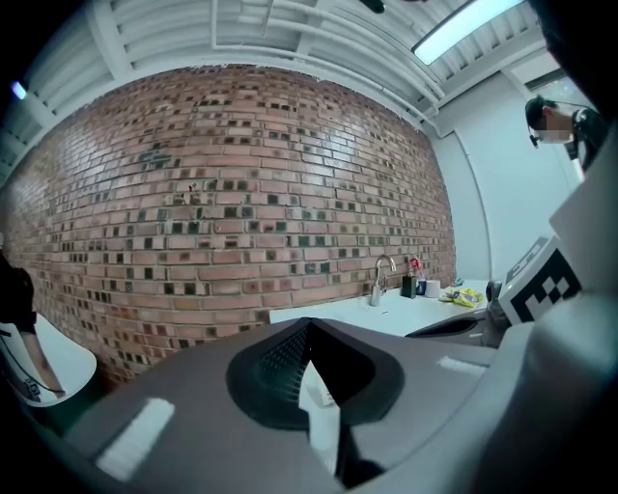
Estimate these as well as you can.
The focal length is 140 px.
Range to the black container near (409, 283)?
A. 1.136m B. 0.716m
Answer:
B.
